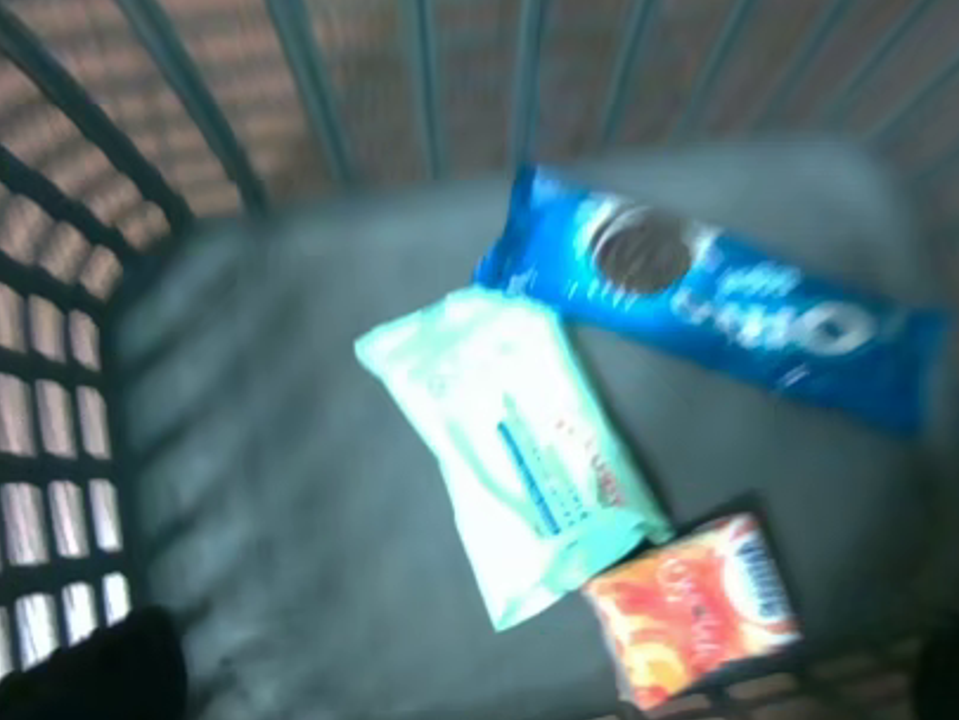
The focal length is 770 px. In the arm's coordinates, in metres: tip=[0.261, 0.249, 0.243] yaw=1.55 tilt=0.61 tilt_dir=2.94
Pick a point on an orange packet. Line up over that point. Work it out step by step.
Orange packet: pixel (694, 614)
Where the gripper would land: (473, 539)
Offset right in the picture ≈ 0.086 m
Offset up in the picture ≈ -0.027 m
Picture right, in the arm's axes = (cos(yaw), sin(yaw)) = (cos(1.55), sin(1.55)) = (0.021, 1.000)
Picture up, in the arm's axes = (-sin(yaw), cos(yaw)) = (-1.000, 0.021)
Move = offset right · picture right + offset up · picture up = 0.086 · (0.021, 1.000) + (-0.027) · (-1.000, 0.021) = (0.029, 0.085) m
Target = tip + move = (0.261, 0.249) + (0.029, 0.085) = (0.290, 0.334) m
Length of the move = √(0.029² + 0.085²) = 0.090 m
Already lined up (within 0.02 m)? 0.090 ≥ 0.02, so no
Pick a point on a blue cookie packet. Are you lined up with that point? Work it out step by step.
Blue cookie packet: pixel (638, 271)
Where the gripper would land: (473, 539)
Offset right in the picture ≈ 0.066 m
Offset up in the picture ≈ 0.111 m
Picture right, in the arm's axes = (cos(yaw), sin(yaw)) = (cos(1.55), sin(1.55)) = (0.021, 1.000)
Picture up, in the arm's axes = (-sin(yaw), cos(yaw)) = (-1.000, 0.021)
Move = offset right · picture right + offset up · picture up = 0.066 · (0.021, 1.000) + 0.111 · (-1.000, 0.021) = (-0.110, 0.068) m
Target = tip + move = (0.261, 0.249) + (-0.110, 0.068) = (0.151, 0.317) m
Length of the move = √((-0.110)² + 0.068²) = 0.129 m
Lined up (within 0.02 m)? 0.129 ≥ 0.02, so no
